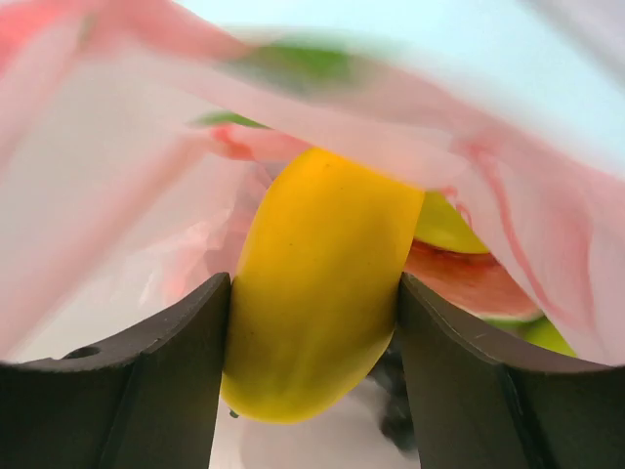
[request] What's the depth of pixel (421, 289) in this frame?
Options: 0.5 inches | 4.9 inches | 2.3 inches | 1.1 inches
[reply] 4.9 inches
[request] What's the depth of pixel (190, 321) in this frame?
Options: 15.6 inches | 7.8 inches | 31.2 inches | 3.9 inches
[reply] 3.9 inches
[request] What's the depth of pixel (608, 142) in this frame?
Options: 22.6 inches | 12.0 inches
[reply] 12.0 inches
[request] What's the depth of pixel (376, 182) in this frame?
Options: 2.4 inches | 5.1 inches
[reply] 5.1 inches
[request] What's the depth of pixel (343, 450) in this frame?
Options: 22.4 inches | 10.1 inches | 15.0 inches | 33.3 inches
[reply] 10.1 inches
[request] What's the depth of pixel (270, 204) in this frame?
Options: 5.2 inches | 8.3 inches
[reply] 5.2 inches
